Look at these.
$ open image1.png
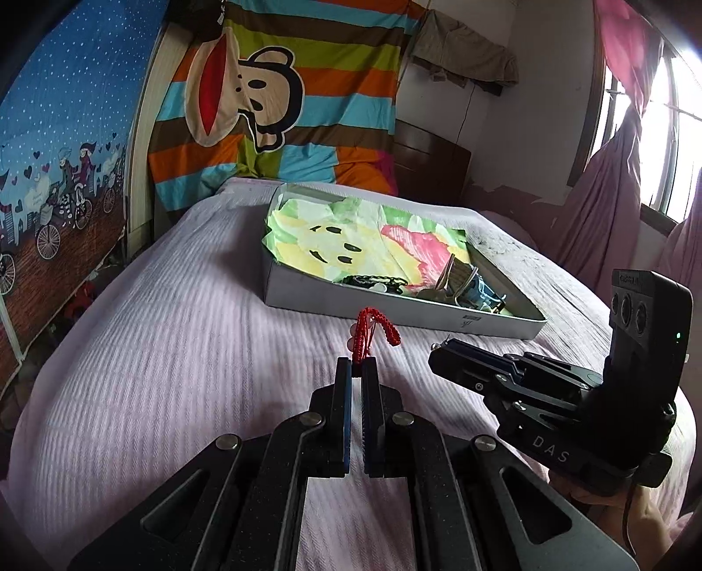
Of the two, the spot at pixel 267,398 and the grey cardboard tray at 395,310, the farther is the grey cardboard tray at 395,310.
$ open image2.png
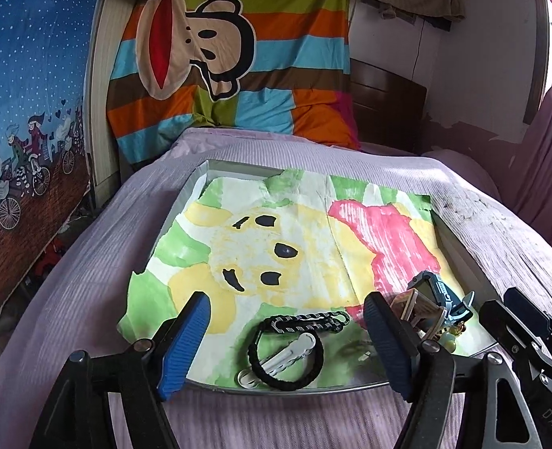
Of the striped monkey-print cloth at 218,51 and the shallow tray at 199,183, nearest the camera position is the shallow tray.
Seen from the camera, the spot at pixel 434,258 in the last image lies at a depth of 281 mm.
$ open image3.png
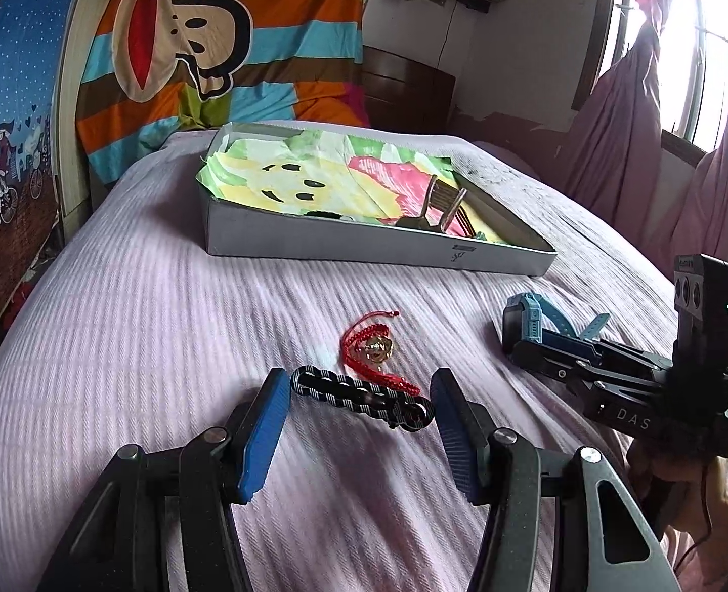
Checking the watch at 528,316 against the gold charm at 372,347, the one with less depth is the gold charm.
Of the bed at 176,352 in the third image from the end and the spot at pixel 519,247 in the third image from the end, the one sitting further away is the spot at pixel 519,247 in the third image from the end.
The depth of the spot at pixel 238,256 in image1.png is 210 mm.
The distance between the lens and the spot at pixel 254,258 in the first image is 219 mm.
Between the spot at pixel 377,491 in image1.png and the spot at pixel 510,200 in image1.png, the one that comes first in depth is the spot at pixel 377,491 in image1.png.
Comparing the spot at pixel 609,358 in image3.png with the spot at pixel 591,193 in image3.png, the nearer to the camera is the spot at pixel 609,358 in image3.png.
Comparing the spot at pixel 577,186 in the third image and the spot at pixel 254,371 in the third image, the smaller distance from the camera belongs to the spot at pixel 254,371 in the third image.
